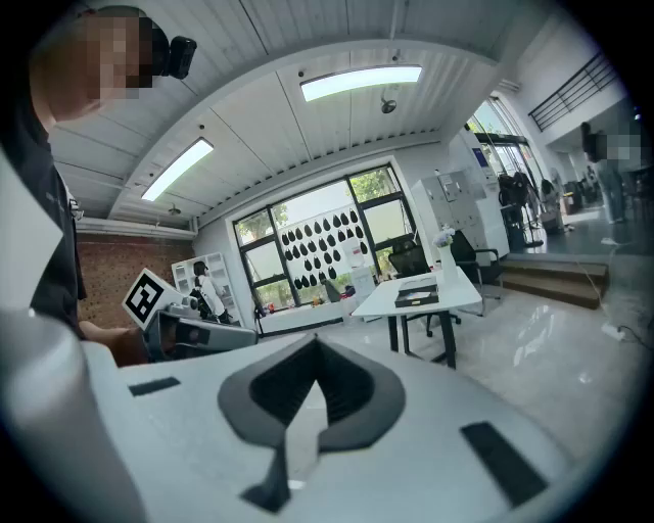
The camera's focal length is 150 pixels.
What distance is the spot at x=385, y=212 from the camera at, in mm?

around 2813 millimetres

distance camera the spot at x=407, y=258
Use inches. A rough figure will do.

around 79 inches

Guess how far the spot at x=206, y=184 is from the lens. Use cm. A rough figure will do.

around 204 centimetres

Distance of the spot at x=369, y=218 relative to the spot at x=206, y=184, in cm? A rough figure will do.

around 295 centimetres

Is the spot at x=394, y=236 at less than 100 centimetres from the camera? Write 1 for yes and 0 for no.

0

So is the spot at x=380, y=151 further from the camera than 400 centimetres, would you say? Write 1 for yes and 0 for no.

0

